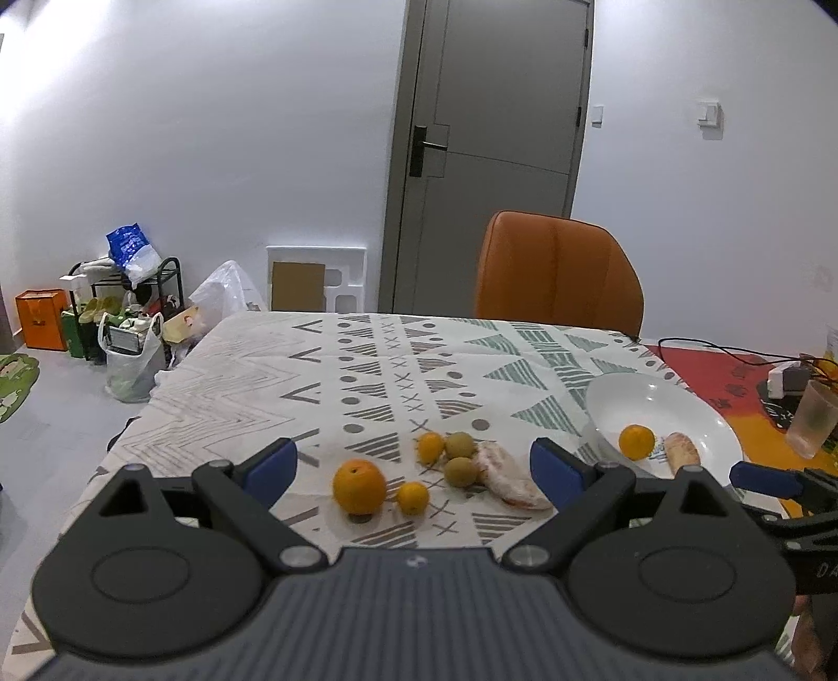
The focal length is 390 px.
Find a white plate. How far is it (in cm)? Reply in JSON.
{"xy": [618, 401], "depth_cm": 41.4}
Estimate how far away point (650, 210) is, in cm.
116.8
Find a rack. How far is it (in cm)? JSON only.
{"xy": [170, 268], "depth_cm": 158.2}
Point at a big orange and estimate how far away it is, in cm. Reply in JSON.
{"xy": [359, 485], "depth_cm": 26.5}
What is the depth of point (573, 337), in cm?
60.2
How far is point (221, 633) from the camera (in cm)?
3.8
